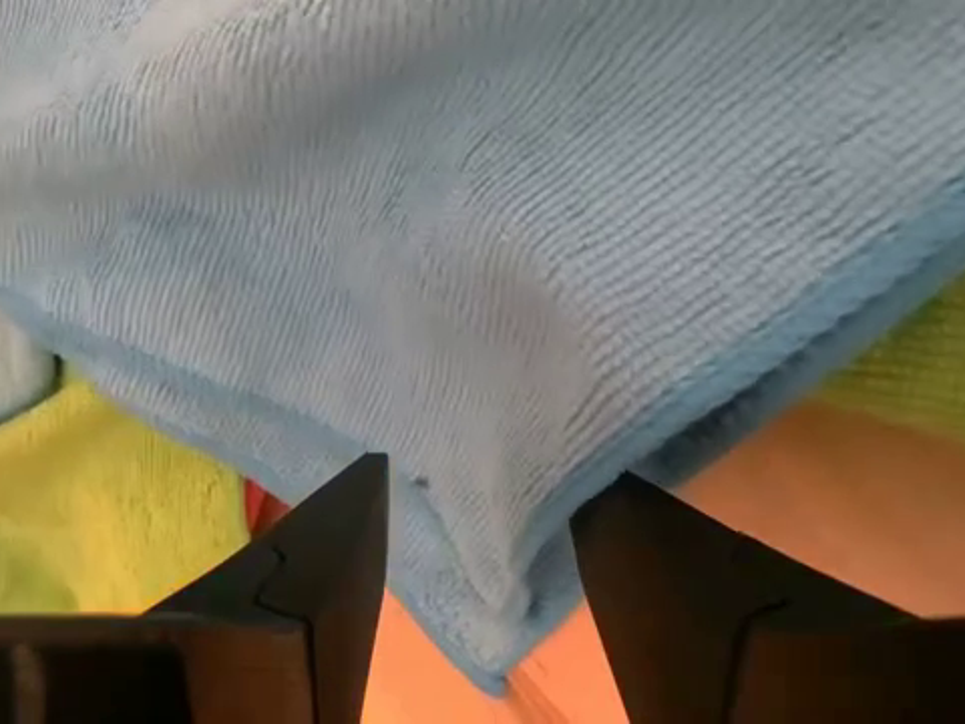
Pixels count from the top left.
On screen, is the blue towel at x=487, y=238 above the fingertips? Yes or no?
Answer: yes
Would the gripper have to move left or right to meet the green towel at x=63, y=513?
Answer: left
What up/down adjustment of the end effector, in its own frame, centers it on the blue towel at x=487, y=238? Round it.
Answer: 4 cm up
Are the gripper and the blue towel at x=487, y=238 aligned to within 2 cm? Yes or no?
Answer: no
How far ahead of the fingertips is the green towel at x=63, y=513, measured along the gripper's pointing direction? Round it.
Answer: 10 cm
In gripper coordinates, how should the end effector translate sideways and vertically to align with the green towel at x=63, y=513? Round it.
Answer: 14 cm to the left; 7 cm down
